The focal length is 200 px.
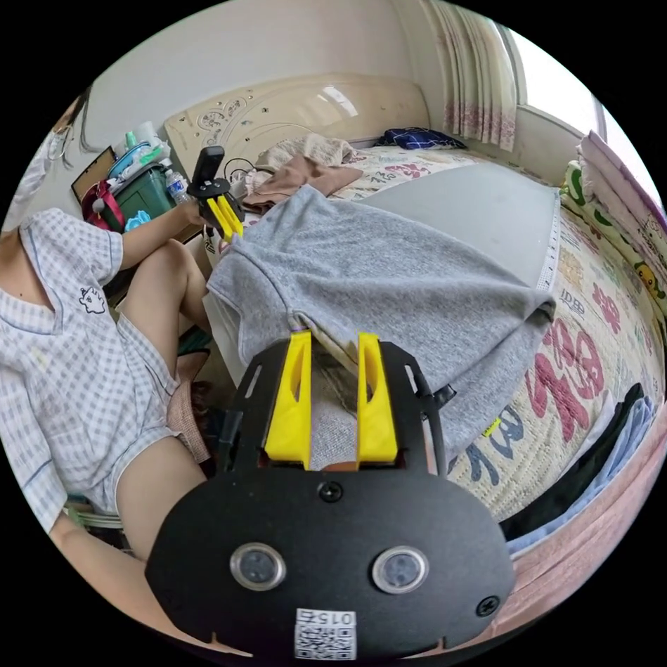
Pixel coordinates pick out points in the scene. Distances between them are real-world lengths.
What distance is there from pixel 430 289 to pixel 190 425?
2.210ft

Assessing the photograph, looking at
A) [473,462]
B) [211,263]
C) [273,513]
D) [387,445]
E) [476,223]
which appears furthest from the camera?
[211,263]

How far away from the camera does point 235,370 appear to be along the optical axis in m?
0.291

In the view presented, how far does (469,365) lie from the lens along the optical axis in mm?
222

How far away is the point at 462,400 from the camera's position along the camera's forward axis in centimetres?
20.9

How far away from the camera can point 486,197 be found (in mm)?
434

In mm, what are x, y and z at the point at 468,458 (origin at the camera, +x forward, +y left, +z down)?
(187, -175, 159)

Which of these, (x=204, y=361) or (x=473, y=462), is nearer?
(x=473, y=462)

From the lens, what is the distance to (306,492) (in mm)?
43

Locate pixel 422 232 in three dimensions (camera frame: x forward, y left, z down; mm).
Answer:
(352, -182, -208)

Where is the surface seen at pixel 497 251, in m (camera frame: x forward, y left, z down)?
(0.326, -0.361, -0.183)

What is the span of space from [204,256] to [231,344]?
720 millimetres

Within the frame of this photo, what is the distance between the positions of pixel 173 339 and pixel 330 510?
727 mm

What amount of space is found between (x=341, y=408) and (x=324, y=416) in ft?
0.077

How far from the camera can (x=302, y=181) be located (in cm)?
70.9

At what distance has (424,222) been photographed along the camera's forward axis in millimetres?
412

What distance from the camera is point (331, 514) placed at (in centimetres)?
3.8

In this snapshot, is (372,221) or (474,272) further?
(372,221)

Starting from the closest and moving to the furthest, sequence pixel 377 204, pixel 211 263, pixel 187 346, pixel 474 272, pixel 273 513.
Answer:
pixel 273 513
pixel 474 272
pixel 377 204
pixel 211 263
pixel 187 346

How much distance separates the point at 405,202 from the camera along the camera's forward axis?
0.481 meters

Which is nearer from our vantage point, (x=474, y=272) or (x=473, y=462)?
(x=473, y=462)

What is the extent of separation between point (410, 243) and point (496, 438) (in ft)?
1.188

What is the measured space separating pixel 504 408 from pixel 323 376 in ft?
0.896
